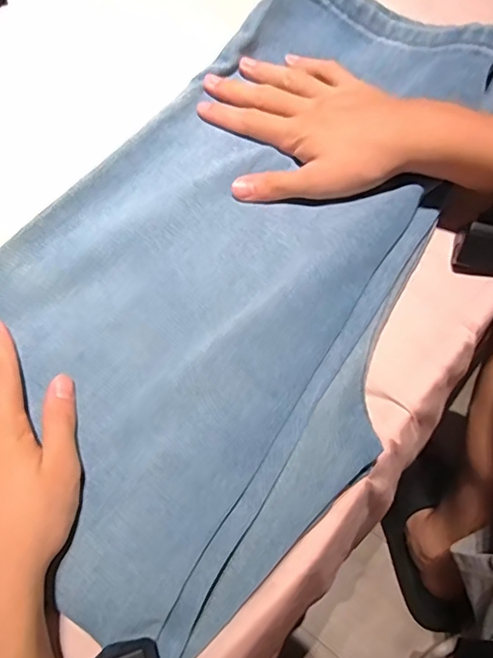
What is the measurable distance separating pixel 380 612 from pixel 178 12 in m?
0.776

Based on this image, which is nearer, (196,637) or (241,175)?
(196,637)

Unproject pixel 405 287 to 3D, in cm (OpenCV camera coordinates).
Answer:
(11.6, -2.9, 39.4)

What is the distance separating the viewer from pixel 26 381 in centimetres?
34.9

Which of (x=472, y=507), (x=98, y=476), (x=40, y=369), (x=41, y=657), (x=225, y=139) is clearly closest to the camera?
(x=41, y=657)

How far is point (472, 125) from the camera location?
363 mm

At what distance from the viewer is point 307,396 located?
325mm

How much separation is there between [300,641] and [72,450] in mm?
571

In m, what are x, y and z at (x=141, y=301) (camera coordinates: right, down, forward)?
(-0.074, -0.017, 0.368)

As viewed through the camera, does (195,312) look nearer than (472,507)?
Yes

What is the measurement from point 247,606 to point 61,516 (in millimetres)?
118

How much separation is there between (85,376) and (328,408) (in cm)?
16.1

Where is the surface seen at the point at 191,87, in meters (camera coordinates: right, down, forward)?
(-0.047, -0.198, 0.459)

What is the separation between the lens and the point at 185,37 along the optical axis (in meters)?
0.504

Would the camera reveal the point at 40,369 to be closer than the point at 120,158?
Yes

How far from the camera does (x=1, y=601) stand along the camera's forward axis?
0.246 m

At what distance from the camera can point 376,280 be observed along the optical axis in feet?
1.218

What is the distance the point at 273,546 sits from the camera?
0.294 metres

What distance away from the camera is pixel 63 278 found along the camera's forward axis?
1.231 feet

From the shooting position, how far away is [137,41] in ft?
1.668

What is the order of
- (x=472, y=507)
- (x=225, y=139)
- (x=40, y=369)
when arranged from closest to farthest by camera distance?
(x=40, y=369)
(x=225, y=139)
(x=472, y=507)

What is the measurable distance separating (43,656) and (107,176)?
31.8 centimetres

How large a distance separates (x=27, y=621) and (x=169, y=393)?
0.490 ft
